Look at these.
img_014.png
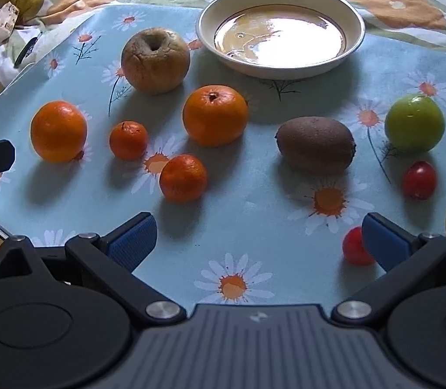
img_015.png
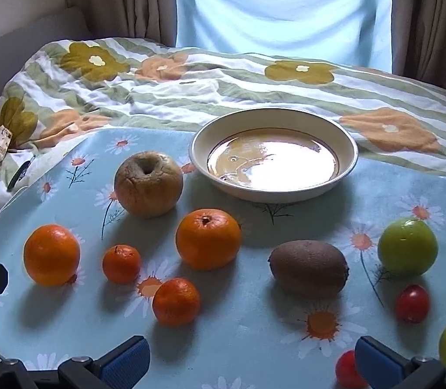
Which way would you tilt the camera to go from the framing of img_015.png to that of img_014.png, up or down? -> down
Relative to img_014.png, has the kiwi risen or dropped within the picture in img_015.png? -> dropped
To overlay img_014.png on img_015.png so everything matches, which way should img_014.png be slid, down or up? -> down
